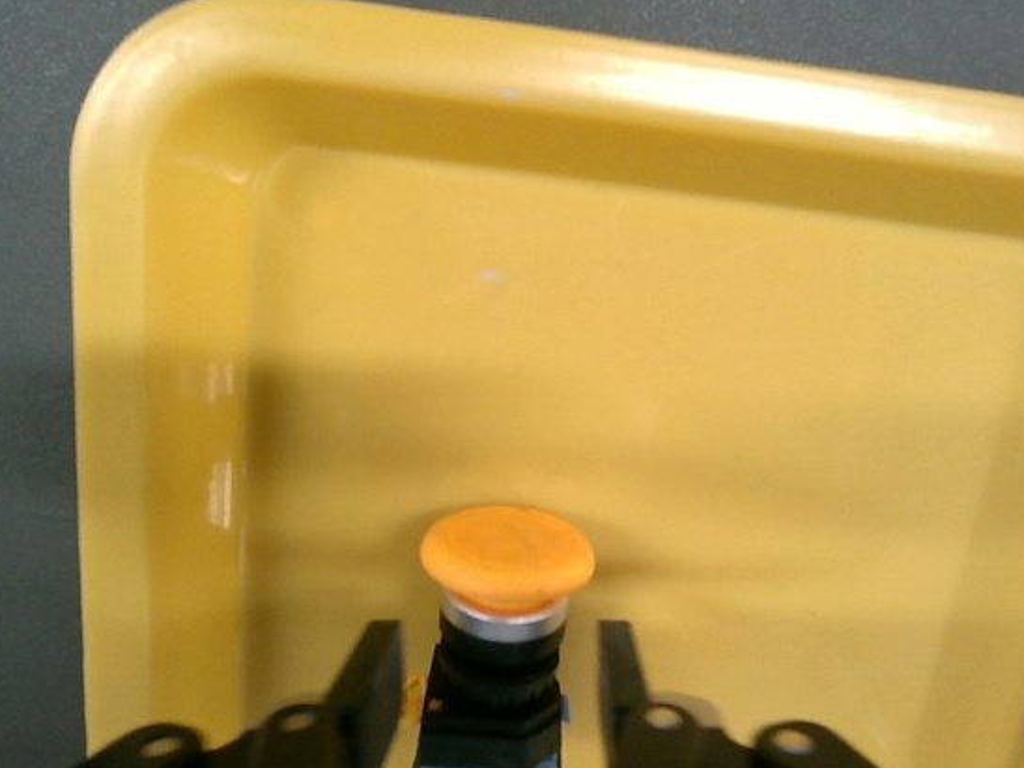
If you stood in front of the camera facing into its lens, which hand would be on the side of the yellow tray at pixel column 675, row 339: left or right? Answer: left
For the part of the yellow tray at pixel column 675, row 339 to be deleted by the crop, which half of the frame should be trimmed off, left or right? Answer: right
